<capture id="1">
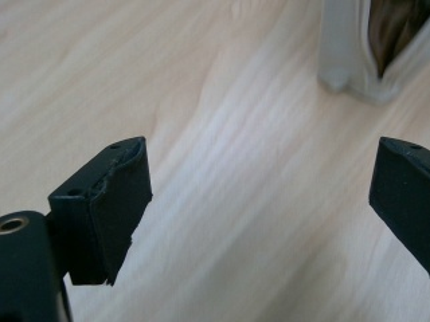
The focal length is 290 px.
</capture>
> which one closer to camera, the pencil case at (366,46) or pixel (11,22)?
pencil case at (366,46)
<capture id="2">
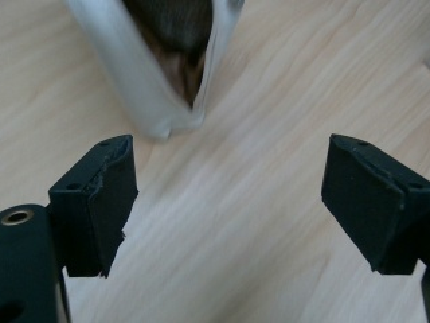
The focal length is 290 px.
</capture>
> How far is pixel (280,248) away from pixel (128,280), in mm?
80
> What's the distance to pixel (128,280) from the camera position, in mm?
147
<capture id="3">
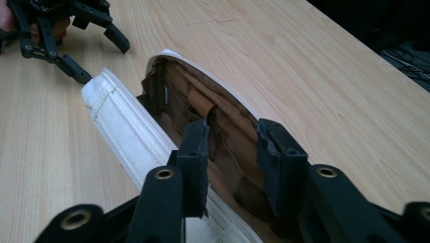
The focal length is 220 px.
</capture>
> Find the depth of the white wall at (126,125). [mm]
139
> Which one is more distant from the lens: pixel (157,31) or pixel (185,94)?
pixel (157,31)
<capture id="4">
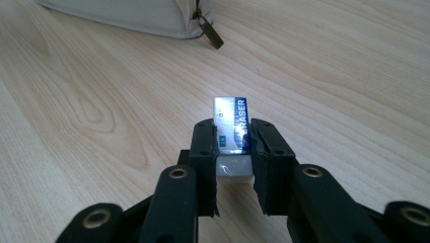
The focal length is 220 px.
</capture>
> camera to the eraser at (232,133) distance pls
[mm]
88
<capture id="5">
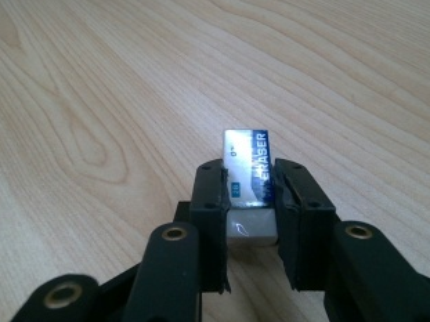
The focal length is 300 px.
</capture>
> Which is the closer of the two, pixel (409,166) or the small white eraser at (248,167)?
small white eraser at (248,167)
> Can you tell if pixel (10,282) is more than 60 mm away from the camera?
Yes
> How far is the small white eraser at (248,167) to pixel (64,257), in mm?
74
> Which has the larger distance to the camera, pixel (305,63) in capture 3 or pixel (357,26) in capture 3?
pixel (357,26) in capture 3
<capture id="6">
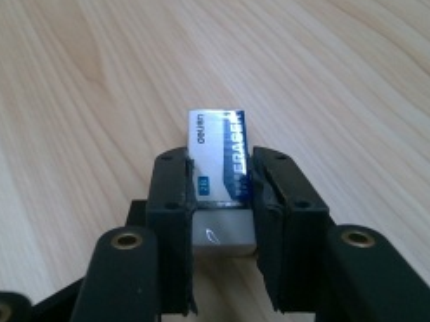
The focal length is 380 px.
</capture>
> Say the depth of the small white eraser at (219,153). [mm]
91
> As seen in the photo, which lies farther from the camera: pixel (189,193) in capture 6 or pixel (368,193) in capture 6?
pixel (368,193) in capture 6
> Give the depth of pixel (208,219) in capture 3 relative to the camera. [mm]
105
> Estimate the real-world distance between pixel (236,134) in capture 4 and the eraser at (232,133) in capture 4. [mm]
2
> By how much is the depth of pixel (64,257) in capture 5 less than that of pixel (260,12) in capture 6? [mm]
46
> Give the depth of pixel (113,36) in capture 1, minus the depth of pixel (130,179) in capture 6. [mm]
106
